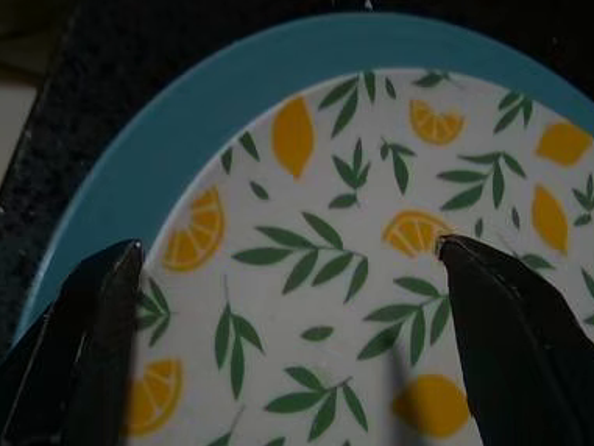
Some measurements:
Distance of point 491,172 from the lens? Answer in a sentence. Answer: From the lens, point 491,172 is about 17.5 centimetres away.
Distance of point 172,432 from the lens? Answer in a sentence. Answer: From the lens, point 172,432 is about 11.5 centimetres away.
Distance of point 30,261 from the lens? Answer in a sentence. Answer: From the lens, point 30,261 is about 12.9 centimetres away.
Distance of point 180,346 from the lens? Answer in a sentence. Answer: From the lens, point 180,346 is about 12.0 centimetres away.
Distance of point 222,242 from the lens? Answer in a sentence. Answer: From the lens, point 222,242 is about 13.1 centimetres away.
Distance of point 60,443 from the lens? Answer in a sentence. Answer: From the lens, point 60,443 is about 6.8 centimetres away.
